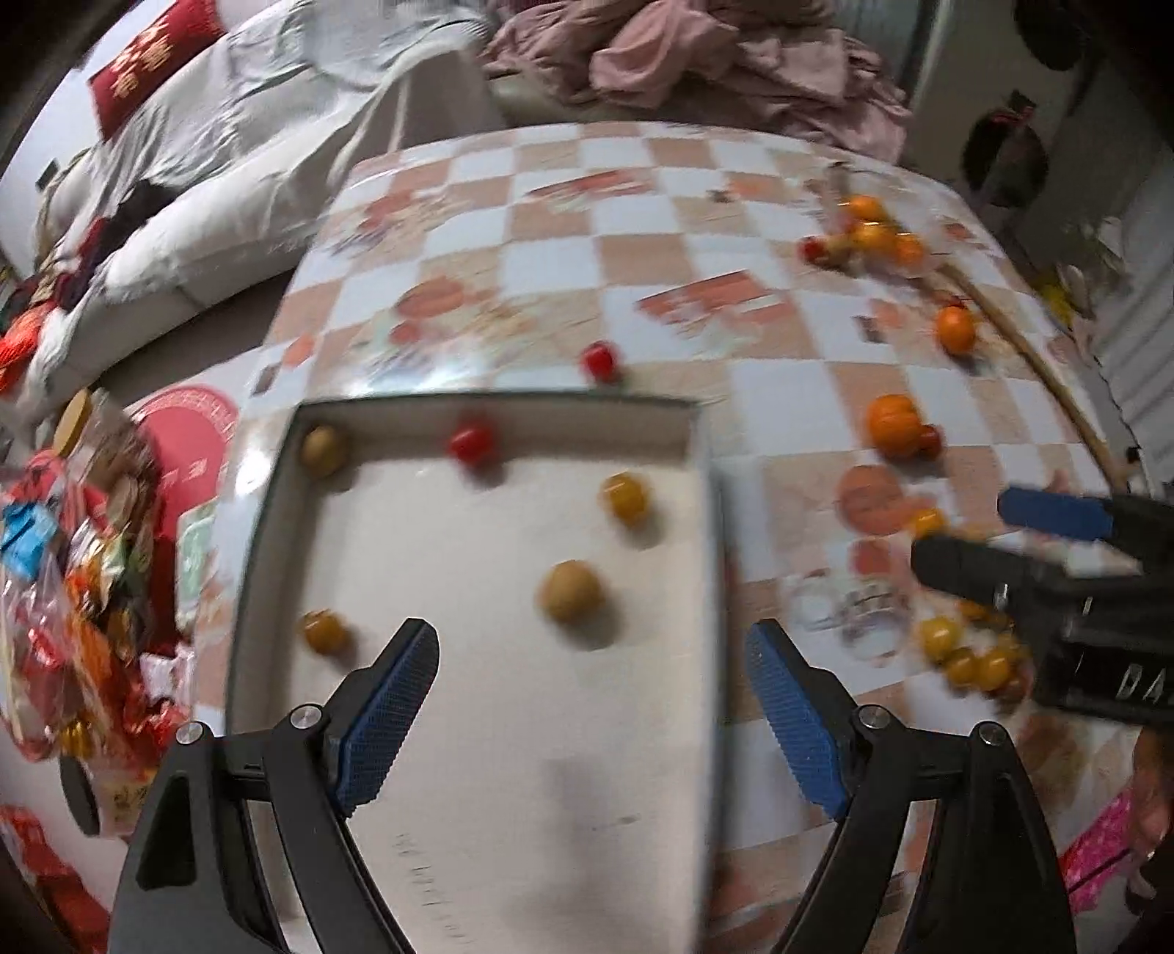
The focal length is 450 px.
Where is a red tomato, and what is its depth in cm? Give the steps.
Pixel: (475, 445)
Opposite edges: (458, 460), (490, 428)
Apparent size = sqrt((490 - 458)**2 + (460 - 428)**2) = 45 px
Real size ~ 2.1 cm
Depth = focal length * real size / apparent size = 450 * 2.1 / 45 = 21.0 cm
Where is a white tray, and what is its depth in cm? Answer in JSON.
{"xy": [544, 809], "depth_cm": 15.4}
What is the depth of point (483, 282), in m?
0.27
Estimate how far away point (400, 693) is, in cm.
8.9
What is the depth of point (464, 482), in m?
0.21
